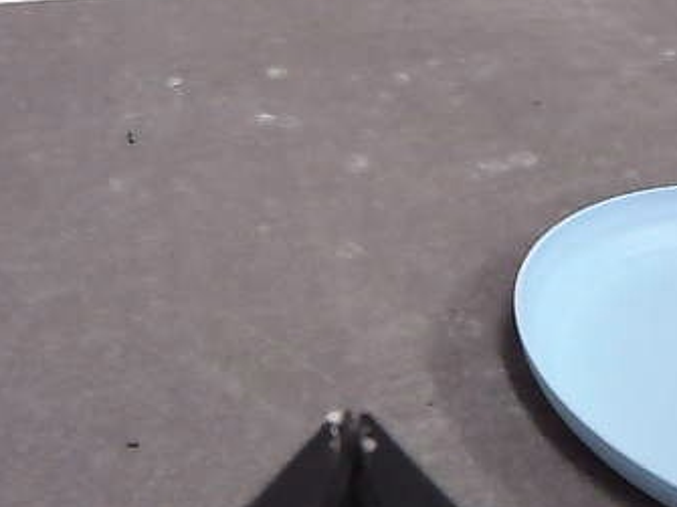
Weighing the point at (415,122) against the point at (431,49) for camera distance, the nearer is the point at (415,122).
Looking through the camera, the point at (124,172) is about 0.48 metres away.
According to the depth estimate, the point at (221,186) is 0.46 metres from the camera.
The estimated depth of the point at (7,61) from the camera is 0.62 metres.
